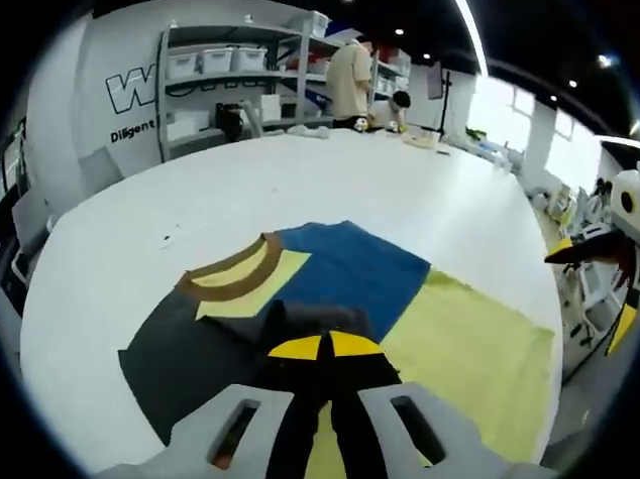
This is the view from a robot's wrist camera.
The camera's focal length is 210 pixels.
The camera is separated from the dark grey sleeve at (199, 360) by 0.144 metres.
Looking through the camera, the standing person at (350, 83) is about 1.262 metres away.
The spot at (193, 82) and the dark grey sleeve at (199, 360) sit about 2.331 metres from each other.
